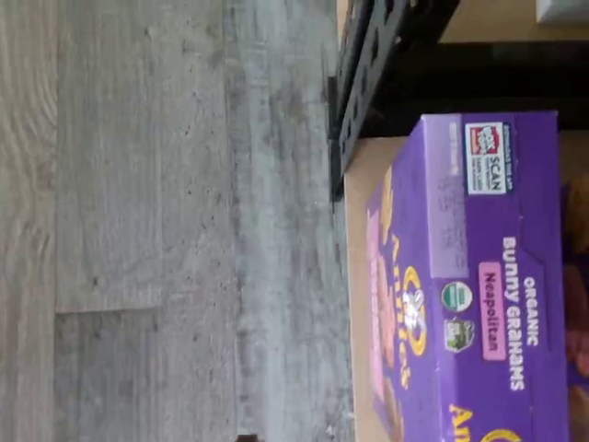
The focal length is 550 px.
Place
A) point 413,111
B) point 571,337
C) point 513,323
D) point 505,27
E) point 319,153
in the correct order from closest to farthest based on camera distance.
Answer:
1. point 513,323
2. point 571,337
3. point 413,111
4. point 505,27
5. point 319,153

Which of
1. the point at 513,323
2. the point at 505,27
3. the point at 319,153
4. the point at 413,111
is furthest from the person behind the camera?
the point at 319,153

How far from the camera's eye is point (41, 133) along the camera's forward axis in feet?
1.54

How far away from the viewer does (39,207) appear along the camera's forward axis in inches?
18.10

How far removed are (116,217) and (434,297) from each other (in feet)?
1.11

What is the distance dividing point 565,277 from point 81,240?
0.36m

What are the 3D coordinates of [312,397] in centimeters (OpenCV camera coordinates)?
(0.8, 13.3, 44.5)

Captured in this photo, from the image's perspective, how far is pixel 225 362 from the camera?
0.45 meters

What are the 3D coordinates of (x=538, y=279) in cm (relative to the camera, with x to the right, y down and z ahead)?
(7.8, 1.6, 18.5)

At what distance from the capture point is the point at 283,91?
0.48m

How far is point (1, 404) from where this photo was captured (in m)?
0.44

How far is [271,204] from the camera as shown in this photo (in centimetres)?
46.6

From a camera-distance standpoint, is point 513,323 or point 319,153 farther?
point 319,153

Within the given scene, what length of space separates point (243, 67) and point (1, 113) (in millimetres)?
207

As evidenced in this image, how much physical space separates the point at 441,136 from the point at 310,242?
0.909 ft

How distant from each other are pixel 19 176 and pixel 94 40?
13.2 centimetres

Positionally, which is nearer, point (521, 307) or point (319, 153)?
point (521, 307)

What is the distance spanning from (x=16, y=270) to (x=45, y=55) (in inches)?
7.23

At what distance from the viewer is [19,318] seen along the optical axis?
44.6 cm

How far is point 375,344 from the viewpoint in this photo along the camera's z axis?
32.8 cm

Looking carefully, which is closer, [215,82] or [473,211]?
[473,211]

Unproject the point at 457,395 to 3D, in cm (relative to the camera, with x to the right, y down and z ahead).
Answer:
(5.0, 5.3, 18.0)

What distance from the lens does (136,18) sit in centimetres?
48.5
